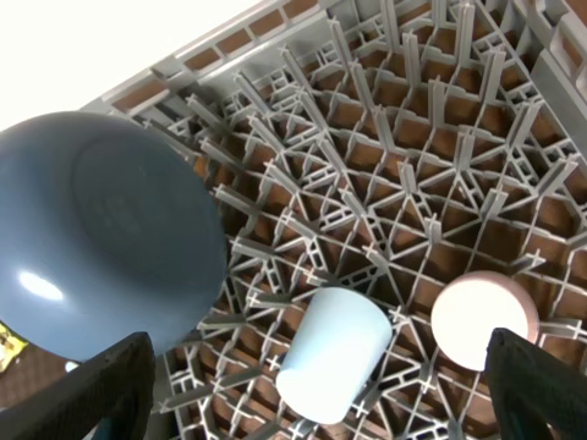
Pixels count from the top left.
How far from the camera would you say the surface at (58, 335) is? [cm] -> ~23.8 centimeters
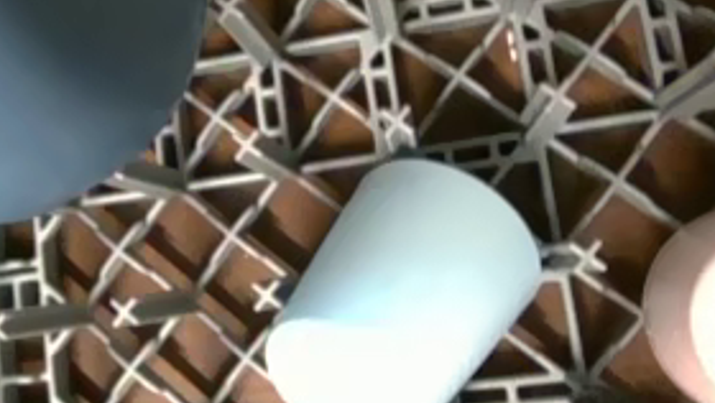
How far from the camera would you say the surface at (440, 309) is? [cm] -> ~27.6 centimeters
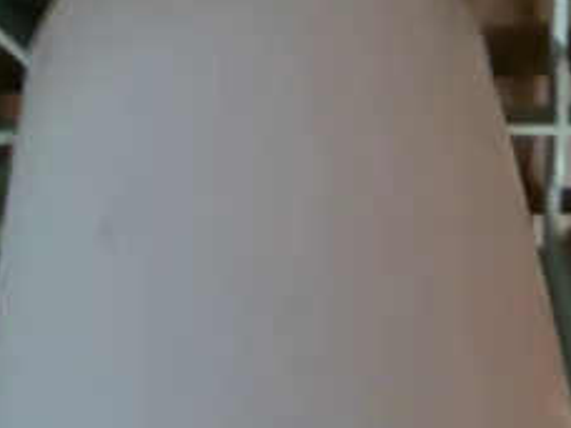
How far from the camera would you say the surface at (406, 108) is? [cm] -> ~8.7 centimeters
